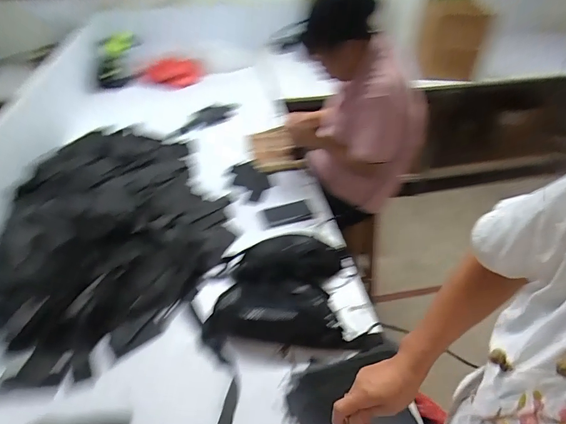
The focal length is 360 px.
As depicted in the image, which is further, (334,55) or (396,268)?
(396,268)

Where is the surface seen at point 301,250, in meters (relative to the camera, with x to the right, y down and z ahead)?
(0.046, 0.097, 0.916)

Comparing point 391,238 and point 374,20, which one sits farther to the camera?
point 391,238

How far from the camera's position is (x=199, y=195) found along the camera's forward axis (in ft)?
3.899

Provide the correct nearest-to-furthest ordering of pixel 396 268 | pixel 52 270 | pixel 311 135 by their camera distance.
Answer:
pixel 52 270, pixel 311 135, pixel 396 268

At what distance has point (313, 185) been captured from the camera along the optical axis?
4.015 feet

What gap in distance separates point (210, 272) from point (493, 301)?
634mm

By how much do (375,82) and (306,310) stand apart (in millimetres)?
649

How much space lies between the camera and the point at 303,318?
2.544 ft

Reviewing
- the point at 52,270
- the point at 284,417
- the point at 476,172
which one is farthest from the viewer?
the point at 476,172

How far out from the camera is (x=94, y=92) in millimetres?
1868

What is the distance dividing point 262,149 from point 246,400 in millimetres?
943

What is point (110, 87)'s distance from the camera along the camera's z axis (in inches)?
73.02

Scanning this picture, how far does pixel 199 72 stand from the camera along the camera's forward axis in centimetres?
181.6

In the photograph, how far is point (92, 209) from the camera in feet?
3.103

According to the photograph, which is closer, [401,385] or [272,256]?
[401,385]

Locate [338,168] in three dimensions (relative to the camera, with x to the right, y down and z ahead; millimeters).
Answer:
(180, -141, 1178)

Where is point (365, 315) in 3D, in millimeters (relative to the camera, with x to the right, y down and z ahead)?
(189, 237, 824)

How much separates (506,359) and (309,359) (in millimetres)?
514

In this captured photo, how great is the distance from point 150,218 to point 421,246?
1.643 meters

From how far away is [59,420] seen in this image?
0.653 m

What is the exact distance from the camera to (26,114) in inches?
71.38

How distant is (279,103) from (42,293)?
53.27 inches
